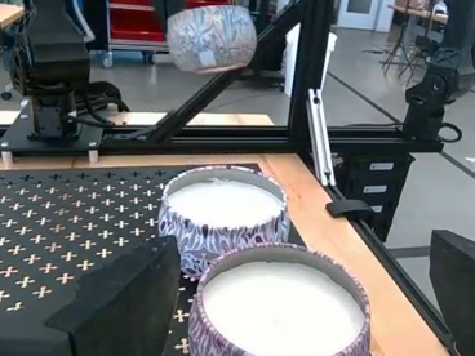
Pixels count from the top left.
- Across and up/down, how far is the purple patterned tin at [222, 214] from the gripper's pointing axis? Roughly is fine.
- Move 0.03 m to the left and 0.03 m down.
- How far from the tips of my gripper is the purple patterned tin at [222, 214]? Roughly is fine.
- Around 0.09 m, I'd say.
